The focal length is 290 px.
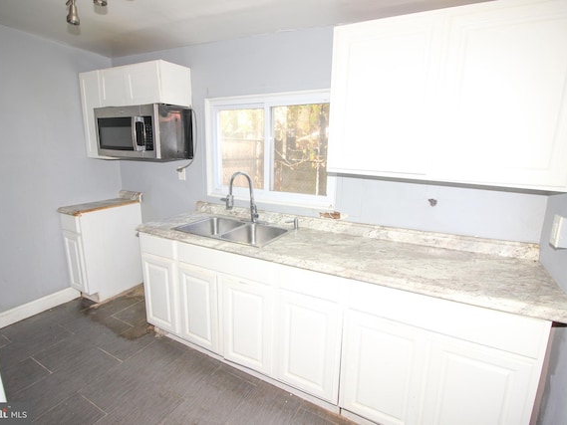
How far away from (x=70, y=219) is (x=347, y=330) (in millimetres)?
2524

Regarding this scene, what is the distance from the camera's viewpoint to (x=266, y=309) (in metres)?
1.68

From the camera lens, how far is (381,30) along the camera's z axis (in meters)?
1.44

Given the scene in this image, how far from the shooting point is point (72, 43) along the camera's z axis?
243 cm

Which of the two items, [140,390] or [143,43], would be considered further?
[143,43]

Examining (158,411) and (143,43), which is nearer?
(158,411)

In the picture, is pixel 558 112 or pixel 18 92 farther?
pixel 18 92

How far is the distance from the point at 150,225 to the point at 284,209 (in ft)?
3.33

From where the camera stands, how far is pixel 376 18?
6.01ft

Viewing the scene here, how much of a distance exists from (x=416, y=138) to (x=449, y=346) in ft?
3.24

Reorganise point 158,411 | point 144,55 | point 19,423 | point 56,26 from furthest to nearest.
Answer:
point 144,55 > point 56,26 > point 158,411 > point 19,423

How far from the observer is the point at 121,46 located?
2.45m

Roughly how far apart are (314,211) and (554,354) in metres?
1.46

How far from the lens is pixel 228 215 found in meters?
2.45

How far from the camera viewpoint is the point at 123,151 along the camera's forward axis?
2374 millimetres

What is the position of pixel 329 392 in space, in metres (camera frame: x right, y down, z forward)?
(0.25, 1.00, 1.58)

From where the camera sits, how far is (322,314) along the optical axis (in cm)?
153

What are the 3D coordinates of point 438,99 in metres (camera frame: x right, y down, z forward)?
(0.75, -0.54, 1.38)

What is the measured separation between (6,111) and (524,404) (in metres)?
3.67

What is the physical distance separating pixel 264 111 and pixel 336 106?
814mm

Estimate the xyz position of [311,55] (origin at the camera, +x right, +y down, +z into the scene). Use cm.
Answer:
(19, -108, 197)

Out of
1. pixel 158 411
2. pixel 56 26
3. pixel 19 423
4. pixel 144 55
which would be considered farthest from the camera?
pixel 144 55

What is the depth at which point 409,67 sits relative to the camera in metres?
1.41
